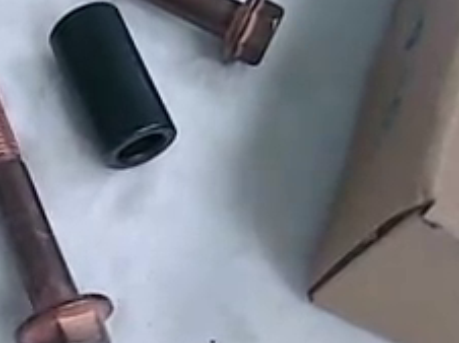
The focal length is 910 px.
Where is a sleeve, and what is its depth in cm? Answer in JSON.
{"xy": [114, 82], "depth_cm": 20.3}
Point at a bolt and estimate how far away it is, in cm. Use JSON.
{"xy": [25, 212], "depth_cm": 19.4}
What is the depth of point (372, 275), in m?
0.19
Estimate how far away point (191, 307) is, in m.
0.20
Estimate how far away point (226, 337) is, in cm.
20.4
